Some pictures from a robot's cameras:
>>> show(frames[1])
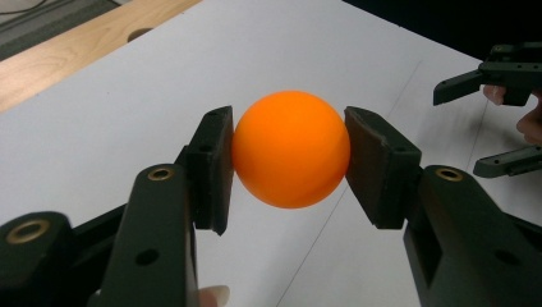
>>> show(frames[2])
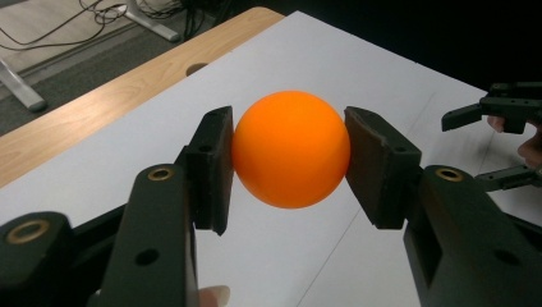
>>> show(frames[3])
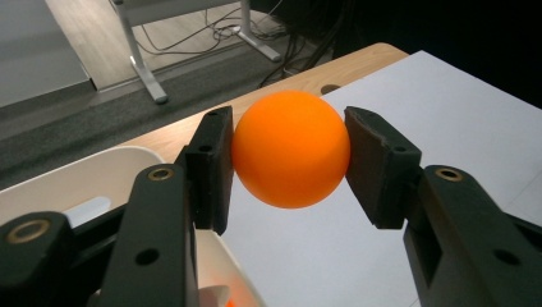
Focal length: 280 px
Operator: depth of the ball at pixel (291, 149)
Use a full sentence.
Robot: The estimated depth of the ball at pixel (291, 149) from the camera is 9.3 centimeters.
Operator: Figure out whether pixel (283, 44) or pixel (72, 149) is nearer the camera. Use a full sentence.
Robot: Weighing pixel (72, 149) against pixel (283, 44) for camera distance, the nearer is pixel (72, 149).
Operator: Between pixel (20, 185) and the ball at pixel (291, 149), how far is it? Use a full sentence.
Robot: The distance from the ball at pixel (291, 149) to pixel (20, 185) is 19.2 centimeters.
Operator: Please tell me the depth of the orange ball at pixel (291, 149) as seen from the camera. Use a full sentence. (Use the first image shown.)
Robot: The distance between the camera and the orange ball at pixel (291, 149) comes out to 8.8 centimeters.
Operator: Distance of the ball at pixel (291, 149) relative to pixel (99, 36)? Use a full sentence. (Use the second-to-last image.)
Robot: The ball at pixel (291, 149) lies at a distance from pixel (99, 36) of about 205.1 centimeters.
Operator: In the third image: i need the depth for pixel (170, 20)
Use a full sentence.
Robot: From where the picture was taken, pixel (170, 20) is about 228.9 centimeters away.
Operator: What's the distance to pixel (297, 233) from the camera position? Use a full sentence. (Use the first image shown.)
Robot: The camera sees pixel (297, 233) at a depth of 22.6 centimeters.
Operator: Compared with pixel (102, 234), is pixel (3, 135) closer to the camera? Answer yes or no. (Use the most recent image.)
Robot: No
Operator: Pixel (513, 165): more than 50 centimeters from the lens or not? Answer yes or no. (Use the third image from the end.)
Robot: No
